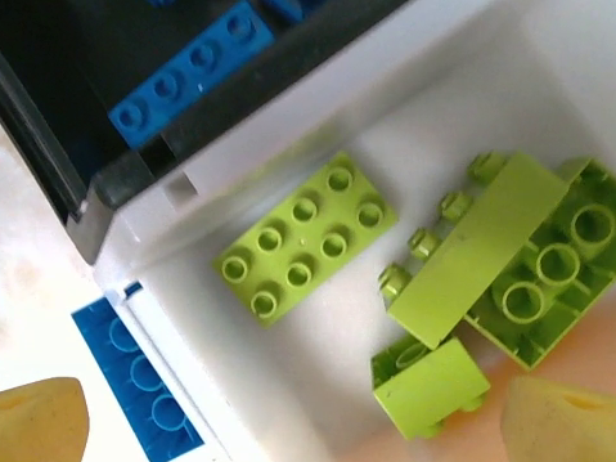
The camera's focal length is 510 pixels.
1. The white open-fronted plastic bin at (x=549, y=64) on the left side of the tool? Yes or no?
No.
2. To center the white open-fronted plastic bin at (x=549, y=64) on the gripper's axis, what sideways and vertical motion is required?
3.6 inches to the right and 1.6 inches up.
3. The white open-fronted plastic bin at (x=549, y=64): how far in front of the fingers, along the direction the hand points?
Around 4.5 inches.
